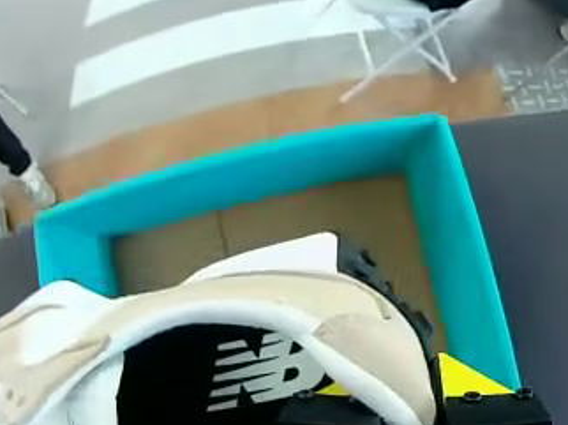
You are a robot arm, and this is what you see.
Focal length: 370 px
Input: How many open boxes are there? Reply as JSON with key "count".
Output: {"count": 1}
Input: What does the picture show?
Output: A beige and white shoe with a black insole is held over an open teal box, with a floor and folding-style white legs in the background.
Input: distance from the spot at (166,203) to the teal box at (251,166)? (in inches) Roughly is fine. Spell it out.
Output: four inches
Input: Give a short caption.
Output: Sneaker above an open box
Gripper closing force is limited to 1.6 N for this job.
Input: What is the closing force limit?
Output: The closing force limit is 1.6 N.
